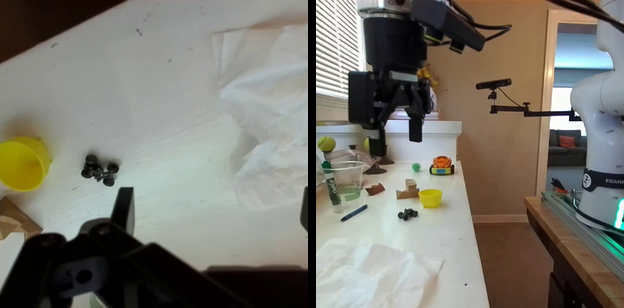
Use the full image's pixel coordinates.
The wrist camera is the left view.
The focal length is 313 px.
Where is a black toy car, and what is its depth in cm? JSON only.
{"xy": [99, 171], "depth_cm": 34.7}
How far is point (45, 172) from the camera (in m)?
0.338
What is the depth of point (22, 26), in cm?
116.7
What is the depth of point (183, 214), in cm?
37.8
